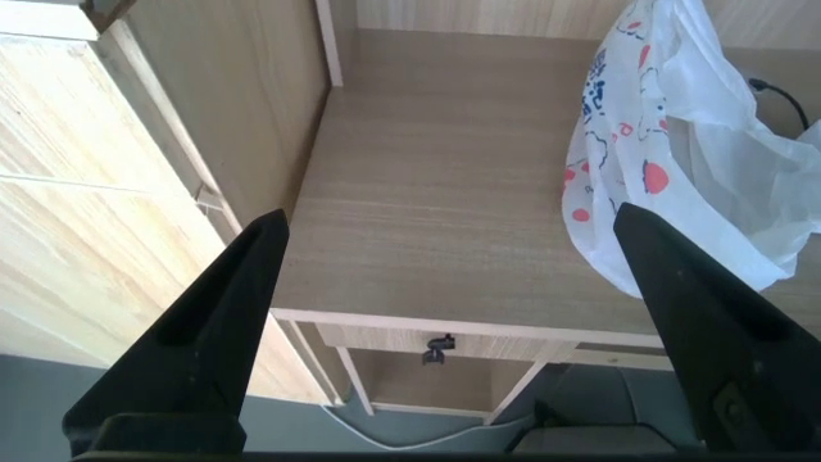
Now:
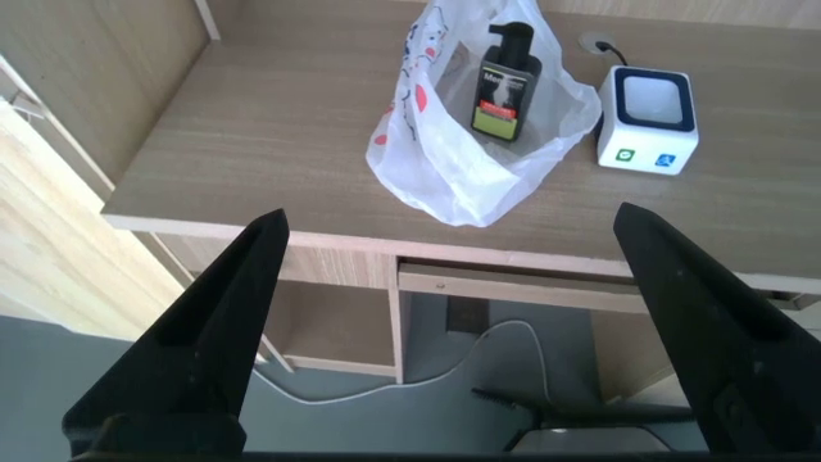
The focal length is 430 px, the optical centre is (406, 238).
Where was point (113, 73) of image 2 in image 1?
[266, 142]
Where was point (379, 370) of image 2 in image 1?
[468, 414]
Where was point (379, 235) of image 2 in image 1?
[591, 328]
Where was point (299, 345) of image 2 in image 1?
[386, 392]
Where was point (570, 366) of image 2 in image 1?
[661, 402]
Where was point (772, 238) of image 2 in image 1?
out of view
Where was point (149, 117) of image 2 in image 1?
[288, 182]
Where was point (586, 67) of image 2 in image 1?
hidden
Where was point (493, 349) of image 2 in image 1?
[579, 385]
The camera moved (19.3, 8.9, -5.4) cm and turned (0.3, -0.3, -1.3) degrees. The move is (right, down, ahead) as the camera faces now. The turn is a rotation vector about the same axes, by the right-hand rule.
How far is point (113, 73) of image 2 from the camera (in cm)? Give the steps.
In image 1: (266, 142)
Lens distortion: small
With the camera's turn undone = (266, 142) rotated by (-0.3, 0.3, 1.3) degrees = (271, 141)
Parallax in x = 271 − 113 = 158 px
Pixels from centre = 271 − 406 = -135 px
Depth = (focal length × move right − pixels from centre × move ahead) ÷ parallax = (430 × 19.3 − (-135) × (-5.4)) ÷ 158 = (8299 − 729) ÷ 158 = 7570 ÷ 158 = 47.9 cm
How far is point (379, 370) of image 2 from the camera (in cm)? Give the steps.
In image 1: (468, 414)
Lens distortion: small
With the camera's turn undone = (468, 414) rotated by (-0.3, 0.3, 1.3) degrees = (466, 418)
Parallax in x = 466 − 379 = 87 px
Pixels from centre = 466 − 406 = 60 px
Depth = (focal length × move right − pixels from centre × move ahead) ÷ parallax = (430 × 19.3 − 60 × (-5.4)) ÷ 87 = (8299 − (-324)) ÷ 87 = 8623 ÷ 87 = 99.1 cm
